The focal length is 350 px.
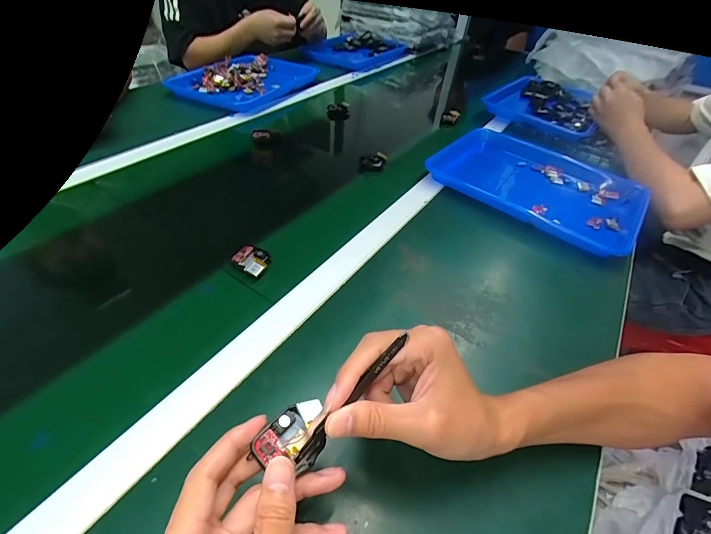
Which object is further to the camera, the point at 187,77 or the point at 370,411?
the point at 187,77

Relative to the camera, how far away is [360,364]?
0.733 ft

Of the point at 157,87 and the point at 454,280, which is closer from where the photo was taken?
the point at 454,280

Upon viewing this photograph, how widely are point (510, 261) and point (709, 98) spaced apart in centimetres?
81.2

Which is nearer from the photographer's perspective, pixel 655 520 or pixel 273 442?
pixel 273 442

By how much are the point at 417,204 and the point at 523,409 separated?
368 mm

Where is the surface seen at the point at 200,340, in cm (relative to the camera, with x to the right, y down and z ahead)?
(-17.1, 8.1, 38.7)

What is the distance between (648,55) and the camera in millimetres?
898

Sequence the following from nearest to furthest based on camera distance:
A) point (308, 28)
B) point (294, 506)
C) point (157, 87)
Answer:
1. point (294, 506)
2. point (157, 87)
3. point (308, 28)

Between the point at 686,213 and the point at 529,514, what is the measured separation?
0.582 meters

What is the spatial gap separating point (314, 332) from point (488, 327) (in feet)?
0.646

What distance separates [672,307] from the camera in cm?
73.5

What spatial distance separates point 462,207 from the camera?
0.577 meters

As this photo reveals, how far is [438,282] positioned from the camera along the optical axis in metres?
0.447

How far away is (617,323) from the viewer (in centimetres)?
42.5

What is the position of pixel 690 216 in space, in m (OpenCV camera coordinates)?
(0.552, -0.083, 0.578)

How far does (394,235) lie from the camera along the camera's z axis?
49.4 cm

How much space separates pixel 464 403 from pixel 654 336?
0.928 m

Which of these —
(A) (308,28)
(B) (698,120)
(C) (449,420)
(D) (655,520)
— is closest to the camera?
(C) (449,420)

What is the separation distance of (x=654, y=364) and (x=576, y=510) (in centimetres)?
15.1

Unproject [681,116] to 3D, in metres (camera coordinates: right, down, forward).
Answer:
(0.808, -0.372, 0.871)

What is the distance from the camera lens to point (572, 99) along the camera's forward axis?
0.914 metres

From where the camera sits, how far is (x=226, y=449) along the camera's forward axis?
21.1cm
